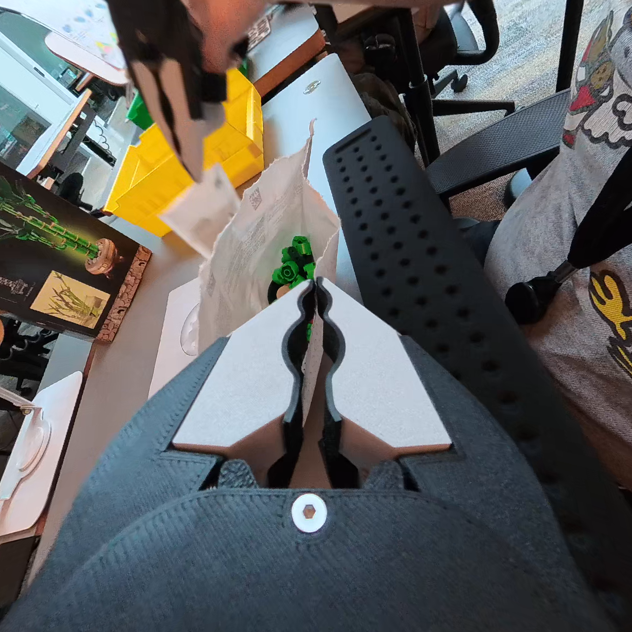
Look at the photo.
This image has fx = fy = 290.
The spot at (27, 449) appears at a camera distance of 478 millimetres.
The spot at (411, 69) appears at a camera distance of 534 millimetres.
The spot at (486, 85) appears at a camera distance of 1248 millimetres.
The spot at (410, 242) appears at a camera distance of 265 millimetres.
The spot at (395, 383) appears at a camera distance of 80 millimetres.
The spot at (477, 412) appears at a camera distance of 72 millimetres.
